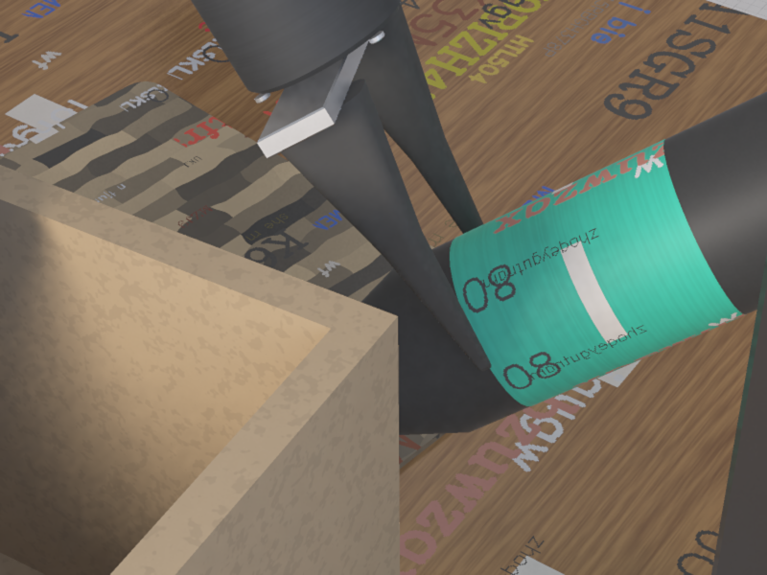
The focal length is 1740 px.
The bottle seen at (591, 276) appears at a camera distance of 20.7 inches.
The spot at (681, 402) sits 25.9 inches from the camera.
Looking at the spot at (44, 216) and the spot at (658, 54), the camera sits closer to the spot at (44, 216).
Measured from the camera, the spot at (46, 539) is 22.7 inches away.
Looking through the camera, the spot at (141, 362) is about 19.2 inches away.
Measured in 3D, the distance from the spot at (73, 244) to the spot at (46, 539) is 5.7 inches.
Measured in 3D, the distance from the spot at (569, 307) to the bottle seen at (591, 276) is 0.5 inches.
